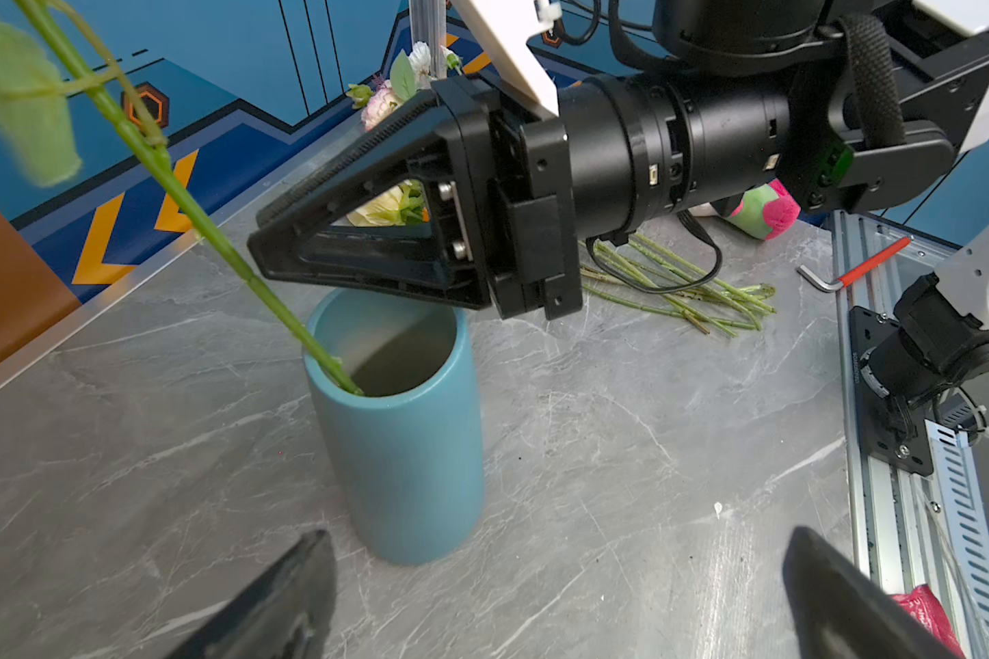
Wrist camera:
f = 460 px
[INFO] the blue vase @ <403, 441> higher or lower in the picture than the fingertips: higher
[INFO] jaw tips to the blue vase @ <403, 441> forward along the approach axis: 9.8 cm
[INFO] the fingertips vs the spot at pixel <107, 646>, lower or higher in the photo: higher
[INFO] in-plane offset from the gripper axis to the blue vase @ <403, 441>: 7.0 cm left, then 6.3 cm down
